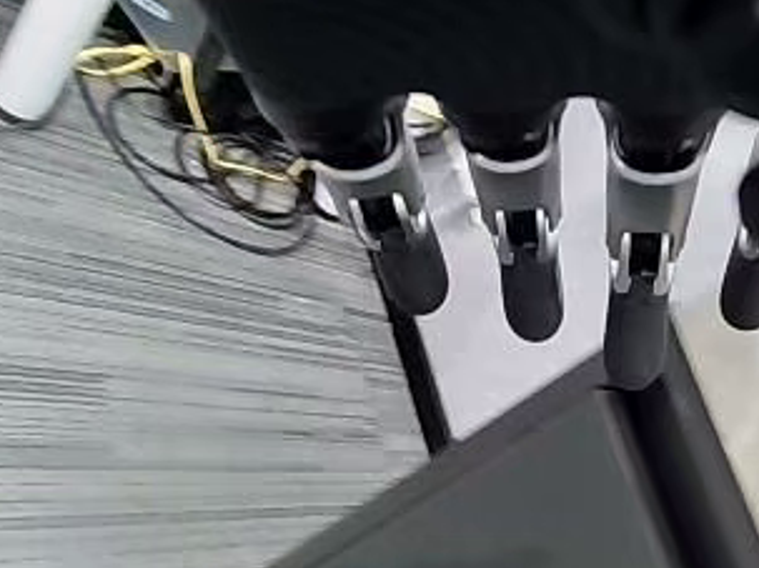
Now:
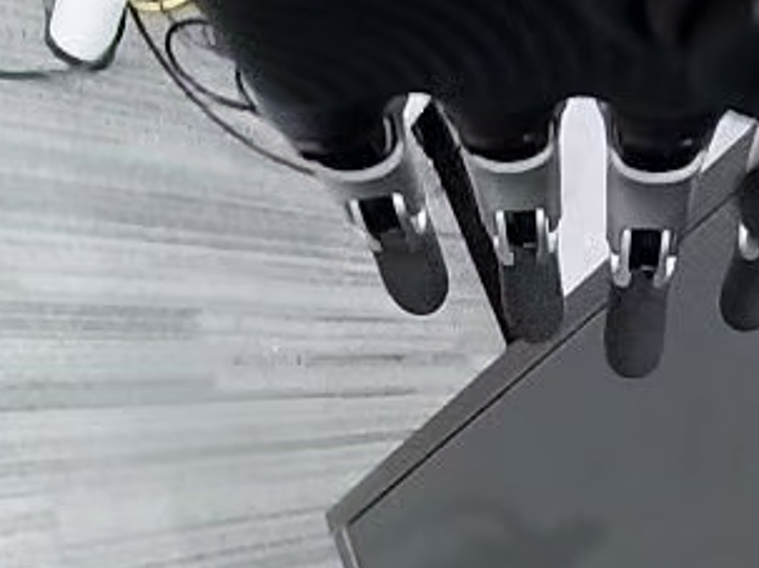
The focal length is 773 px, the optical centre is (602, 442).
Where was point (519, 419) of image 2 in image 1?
[403, 542]
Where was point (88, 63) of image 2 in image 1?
[26, 122]
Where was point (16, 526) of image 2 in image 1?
out of view
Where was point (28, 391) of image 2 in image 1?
out of view
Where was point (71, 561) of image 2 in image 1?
out of view
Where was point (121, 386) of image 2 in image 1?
[13, 447]
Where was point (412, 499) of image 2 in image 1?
out of view
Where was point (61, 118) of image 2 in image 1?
out of view
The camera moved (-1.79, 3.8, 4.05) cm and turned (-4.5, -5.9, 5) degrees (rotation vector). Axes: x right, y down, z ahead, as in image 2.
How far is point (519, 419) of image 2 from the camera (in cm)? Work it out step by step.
Same point in image 1: (403, 542)
Lens distortion: small
Without the rotation = (403, 542) rotated by (4.5, 5.9, -5) degrees = (494, 492)
Shift in y = 492 - 419 = 73 px
Pixels from centre = 492 - 442 = 50 px
Depth = (focal length * move down - pixels from centre * move ahead) / shift = (773 * 3.8 - 50 * 4.05) / 73 = (2937.4 - 202.5) / 73 = 2734.9 / 73 = 37.5 cm
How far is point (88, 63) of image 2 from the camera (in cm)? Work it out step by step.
Same point in image 1: (26, 122)
Lens distortion: small
Without the rotation = (26, 122) rotated by (4.5, 5.9, -5) degrees = (99, 121)
Shift in y = 121 - 63 = 58 px
Pixels from centre = 121 - 442 = -321 px
Depth = (focal length * move down - pixels from centre * move ahead) / shift = (773 * 3.8 - (-321) * 4.05) / 58 = (2937.4 - (-1300.05)) / 58 = 4237.45 / 58 = 73.1 cm
